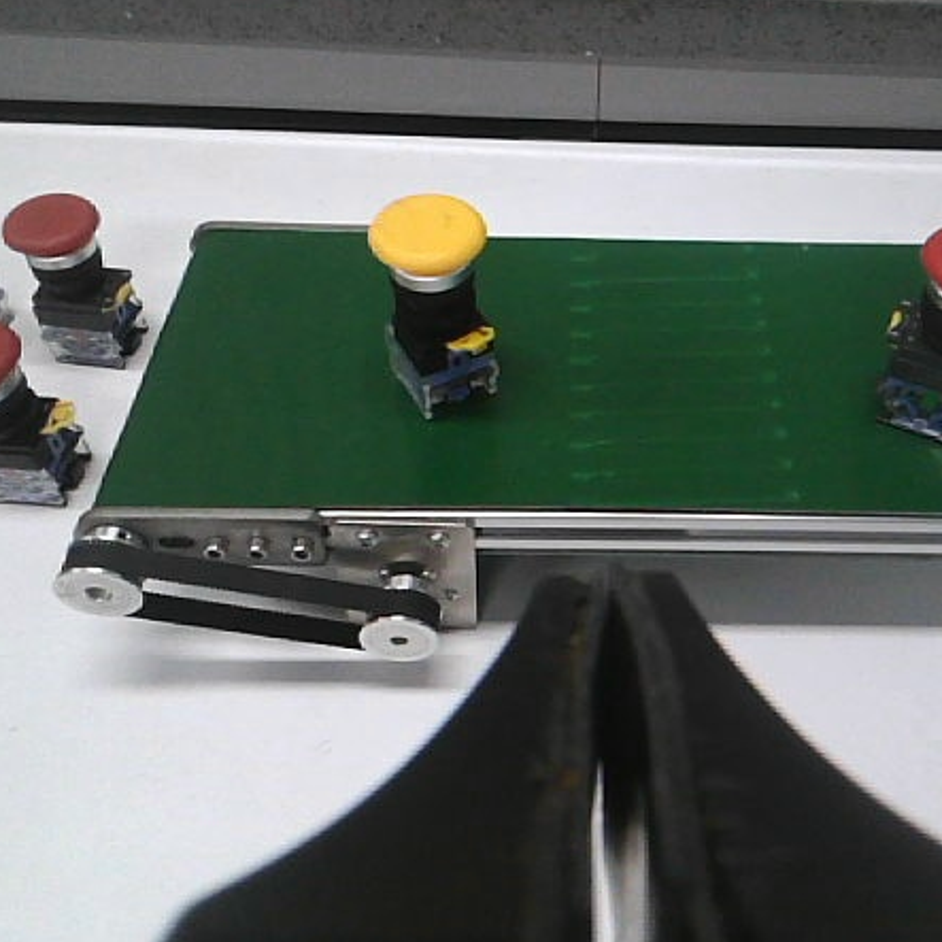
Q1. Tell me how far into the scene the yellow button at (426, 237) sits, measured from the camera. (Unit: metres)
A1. That's 0.338 metres.

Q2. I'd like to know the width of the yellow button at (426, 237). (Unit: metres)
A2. Just about 0.038 metres.

